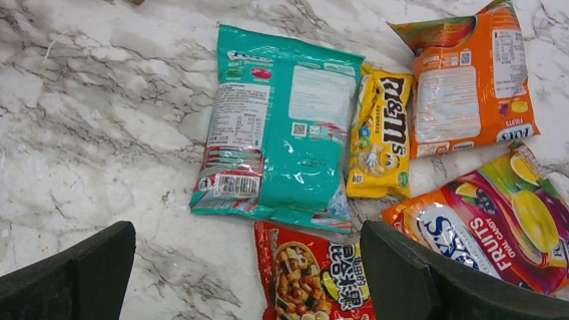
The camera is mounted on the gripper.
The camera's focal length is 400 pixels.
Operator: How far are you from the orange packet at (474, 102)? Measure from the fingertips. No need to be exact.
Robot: 29 centimetres.
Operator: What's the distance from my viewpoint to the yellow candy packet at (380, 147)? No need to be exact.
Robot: 34 centimetres.
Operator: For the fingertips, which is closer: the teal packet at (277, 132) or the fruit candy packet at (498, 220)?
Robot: The teal packet.
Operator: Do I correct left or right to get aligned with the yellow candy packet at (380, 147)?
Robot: Right.
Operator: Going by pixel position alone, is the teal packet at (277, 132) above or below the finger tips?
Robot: Above.
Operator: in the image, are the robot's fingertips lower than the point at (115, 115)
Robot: Yes.
